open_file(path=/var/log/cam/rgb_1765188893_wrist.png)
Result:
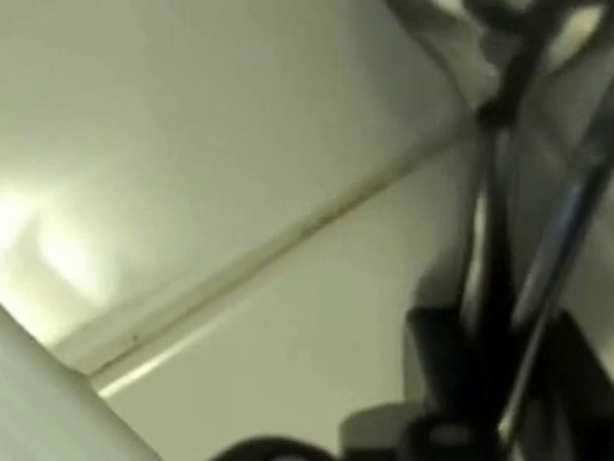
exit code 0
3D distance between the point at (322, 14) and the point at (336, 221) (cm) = 3
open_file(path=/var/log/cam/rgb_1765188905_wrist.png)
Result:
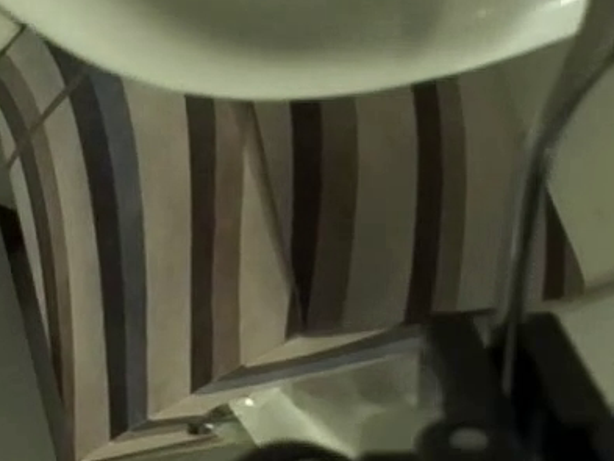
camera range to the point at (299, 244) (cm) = 28
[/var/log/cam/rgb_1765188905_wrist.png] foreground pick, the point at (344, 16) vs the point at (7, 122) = point at (344, 16)
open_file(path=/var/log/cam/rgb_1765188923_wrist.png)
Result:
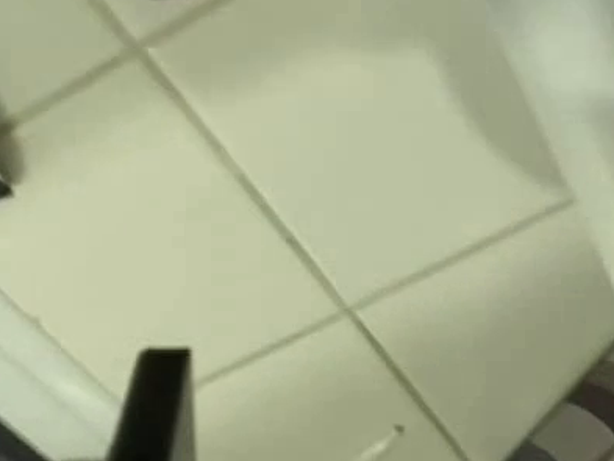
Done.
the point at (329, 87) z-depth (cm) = 31
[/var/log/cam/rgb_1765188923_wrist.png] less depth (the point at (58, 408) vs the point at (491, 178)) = point at (491, 178)
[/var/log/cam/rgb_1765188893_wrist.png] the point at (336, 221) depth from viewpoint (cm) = 17
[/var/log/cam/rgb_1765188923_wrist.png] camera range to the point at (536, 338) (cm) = 39
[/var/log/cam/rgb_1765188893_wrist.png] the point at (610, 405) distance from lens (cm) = 14
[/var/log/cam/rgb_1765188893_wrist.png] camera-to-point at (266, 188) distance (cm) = 16
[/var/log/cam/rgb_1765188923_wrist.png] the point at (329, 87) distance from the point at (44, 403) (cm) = 16
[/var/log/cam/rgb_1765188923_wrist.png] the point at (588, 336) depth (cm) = 39
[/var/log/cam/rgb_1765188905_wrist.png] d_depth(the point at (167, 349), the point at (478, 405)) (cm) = 16
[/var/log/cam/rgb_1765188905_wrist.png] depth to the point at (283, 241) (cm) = 28
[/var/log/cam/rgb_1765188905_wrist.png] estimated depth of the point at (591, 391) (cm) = 14
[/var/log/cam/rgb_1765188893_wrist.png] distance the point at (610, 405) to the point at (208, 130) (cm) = 7
